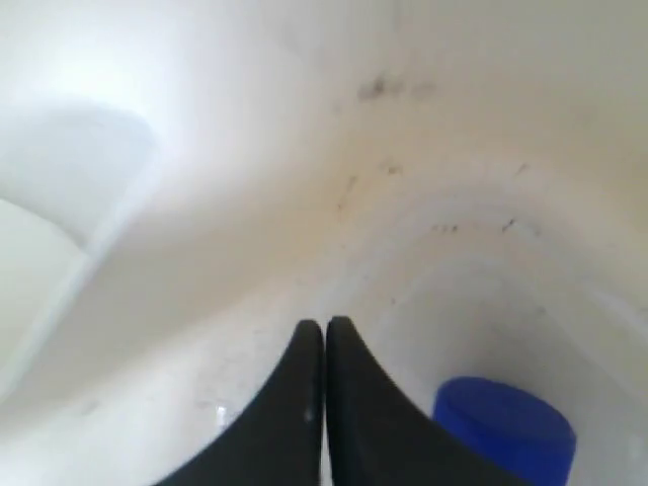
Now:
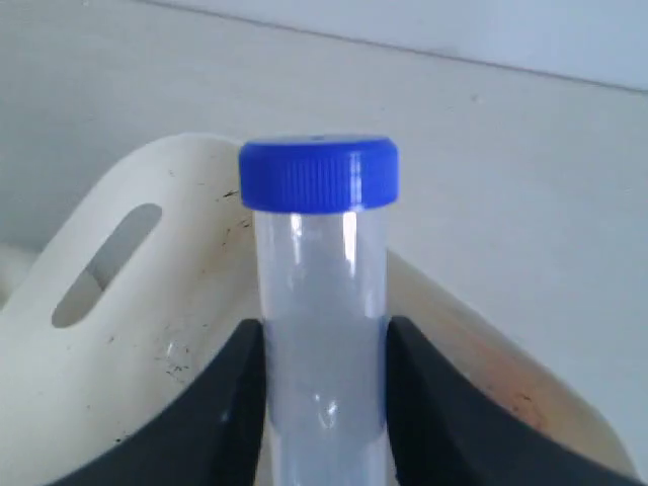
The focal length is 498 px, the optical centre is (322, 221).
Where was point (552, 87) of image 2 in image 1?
out of view
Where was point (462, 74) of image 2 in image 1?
out of view
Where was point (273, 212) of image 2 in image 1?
moved
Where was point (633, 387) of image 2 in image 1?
out of view
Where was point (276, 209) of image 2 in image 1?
moved
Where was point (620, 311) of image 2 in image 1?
out of view
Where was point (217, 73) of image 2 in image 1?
out of view
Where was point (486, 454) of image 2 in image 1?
on the gripper
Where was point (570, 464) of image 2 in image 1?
on the gripper
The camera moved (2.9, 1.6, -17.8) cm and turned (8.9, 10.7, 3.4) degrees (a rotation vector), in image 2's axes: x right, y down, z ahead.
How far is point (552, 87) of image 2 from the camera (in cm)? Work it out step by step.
In image 1: out of view, so can't triangulate
Estimated depth ≈ 32.0 cm
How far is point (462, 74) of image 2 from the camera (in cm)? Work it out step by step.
In image 1: out of view, so can't triangulate
Estimated depth ≈ 33.5 cm
